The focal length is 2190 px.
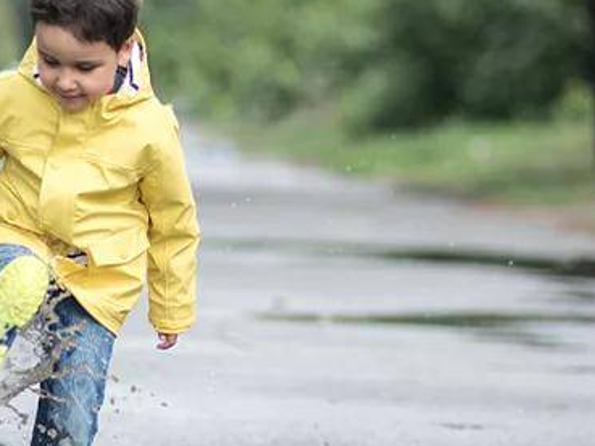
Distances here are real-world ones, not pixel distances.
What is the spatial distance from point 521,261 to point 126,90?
14.2m

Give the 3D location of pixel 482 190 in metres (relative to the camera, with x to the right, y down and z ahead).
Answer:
(2.79, -0.49, 33.39)

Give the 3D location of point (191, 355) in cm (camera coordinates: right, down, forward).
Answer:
(-55, 69, 1142)

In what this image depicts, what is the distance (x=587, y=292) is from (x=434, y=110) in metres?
34.6

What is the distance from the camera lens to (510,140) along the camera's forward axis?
137 ft

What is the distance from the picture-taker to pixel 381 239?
73.9 feet

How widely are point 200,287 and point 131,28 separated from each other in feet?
33.6

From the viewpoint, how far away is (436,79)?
50639 millimetres

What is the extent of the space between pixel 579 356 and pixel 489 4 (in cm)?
3658

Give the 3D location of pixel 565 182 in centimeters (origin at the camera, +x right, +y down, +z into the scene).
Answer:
(395, -59, 3279)

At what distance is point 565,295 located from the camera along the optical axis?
16136mm

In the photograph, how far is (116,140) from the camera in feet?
18.7

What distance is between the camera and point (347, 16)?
58210mm

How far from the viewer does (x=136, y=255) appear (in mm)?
5812

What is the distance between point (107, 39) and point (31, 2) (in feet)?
0.71

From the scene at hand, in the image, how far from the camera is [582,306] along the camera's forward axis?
49.9 ft

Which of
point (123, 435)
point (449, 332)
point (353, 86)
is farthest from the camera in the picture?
point (353, 86)

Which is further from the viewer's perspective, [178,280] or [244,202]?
[244,202]

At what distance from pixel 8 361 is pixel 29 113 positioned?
714 mm

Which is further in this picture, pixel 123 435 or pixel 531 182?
pixel 531 182

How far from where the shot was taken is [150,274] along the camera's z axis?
6.00m

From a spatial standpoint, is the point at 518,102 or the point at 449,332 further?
the point at 518,102

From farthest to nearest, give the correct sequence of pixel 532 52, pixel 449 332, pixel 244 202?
pixel 532 52
pixel 244 202
pixel 449 332
